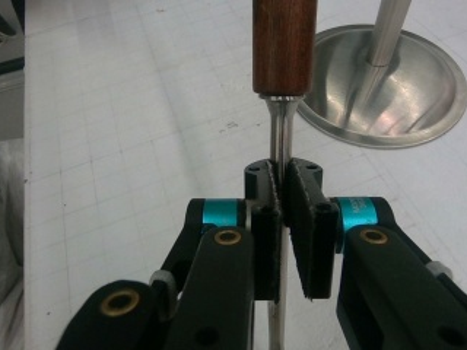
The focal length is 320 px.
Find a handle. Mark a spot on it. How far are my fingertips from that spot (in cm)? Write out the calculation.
Where the fingertips would meet: pixel (273, 193), depth ≈ 11.2 cm
Handle: pixel (285, 18), depth ≈ 8.4 cm
Forward = object depth − fingertip depth = 8.4 − 11.2 = -2.8 cm
Right of the fingertips ≈ 0.1 cm
Down from the fingertips ≈ -4.8 cm
Distance = √(forward² + right² + down²) = √((-2.8)² + 0.1² + (-4.8)²) = 5.6 cm
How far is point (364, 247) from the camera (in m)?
0.07
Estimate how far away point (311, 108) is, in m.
0.25
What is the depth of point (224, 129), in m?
0.25
